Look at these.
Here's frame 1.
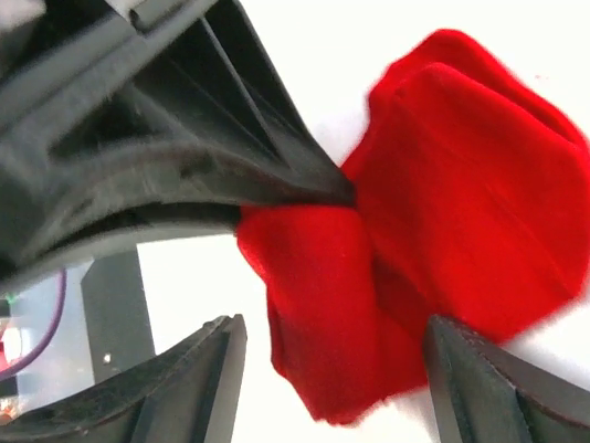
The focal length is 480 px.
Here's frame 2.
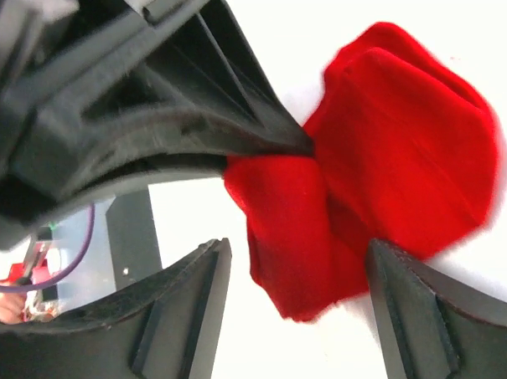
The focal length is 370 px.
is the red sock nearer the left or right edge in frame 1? Right.
